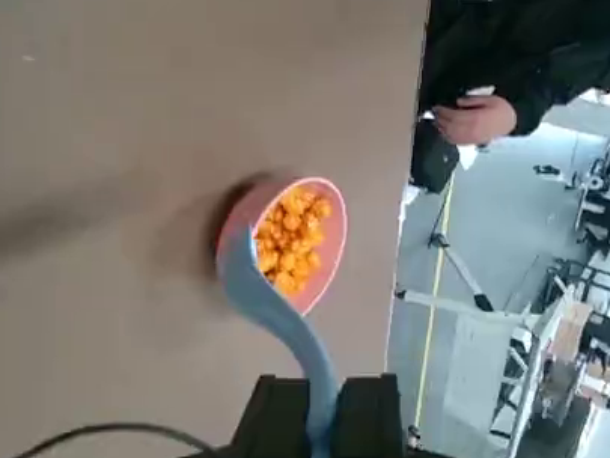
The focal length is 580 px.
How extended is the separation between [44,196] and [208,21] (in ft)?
0.534

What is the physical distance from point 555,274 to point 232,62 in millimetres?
6483

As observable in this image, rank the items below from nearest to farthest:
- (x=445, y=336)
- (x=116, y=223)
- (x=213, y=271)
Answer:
(x=116, y=223), (x=213, y=271), (x=445, y=336)

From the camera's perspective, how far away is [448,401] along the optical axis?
2781mm

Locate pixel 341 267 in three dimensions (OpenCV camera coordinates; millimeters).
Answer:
(44, 45, 686)

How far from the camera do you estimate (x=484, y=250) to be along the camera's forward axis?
3935 mm

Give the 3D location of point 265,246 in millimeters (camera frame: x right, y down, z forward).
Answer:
(-32, 15, 503)

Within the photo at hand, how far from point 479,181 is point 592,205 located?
12.318 feet

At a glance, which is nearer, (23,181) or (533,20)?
(23,181)

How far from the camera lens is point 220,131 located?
0.459 m

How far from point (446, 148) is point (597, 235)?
5.415 metres

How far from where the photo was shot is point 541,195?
15.645ft

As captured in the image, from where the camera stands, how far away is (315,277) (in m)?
0.547

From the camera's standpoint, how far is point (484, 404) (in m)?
2.614

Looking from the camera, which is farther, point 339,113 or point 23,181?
point 339,113

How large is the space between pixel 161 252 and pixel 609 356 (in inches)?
96.41

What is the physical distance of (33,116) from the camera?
1.116 ft

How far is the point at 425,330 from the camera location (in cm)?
362.1

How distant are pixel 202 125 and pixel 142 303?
5.53 inches

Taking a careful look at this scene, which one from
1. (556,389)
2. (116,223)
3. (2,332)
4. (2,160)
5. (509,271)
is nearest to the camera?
(2,160)

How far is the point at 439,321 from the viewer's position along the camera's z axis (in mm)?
3621

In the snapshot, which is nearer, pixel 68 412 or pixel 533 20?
pixel 68 412

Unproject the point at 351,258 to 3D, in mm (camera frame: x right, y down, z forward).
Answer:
(57, 35, 699)
